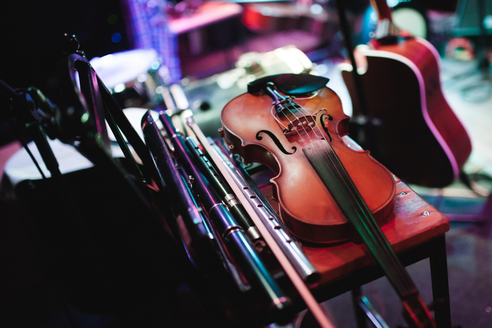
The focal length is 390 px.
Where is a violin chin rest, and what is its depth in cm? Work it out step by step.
Pixel: (290, 83)
Opposite edges: (247, 84), (327, 82)
Size in pixels = √((327 - 247)² + (84 - 82)²) = 80 px
True size ≈ 12.4 cm
Depth = focal length × true size / size in pixels = 390 × 12.4 / 80 = 60.5 cm
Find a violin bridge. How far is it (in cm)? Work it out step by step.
Pixel: (300, 125)
Opposite edges: (283, 132), (315, 118)
Size in pixels = √((315 - 283)² + (132 - 118)²) = 35 px
True size ≈ 4.8 cm
Depth = focal length × true size / size in pixels = 390 × 4.8 / 35 = 53.5 cm
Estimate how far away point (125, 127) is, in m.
0.503
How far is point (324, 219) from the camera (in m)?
0.411
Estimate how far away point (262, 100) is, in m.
0.602
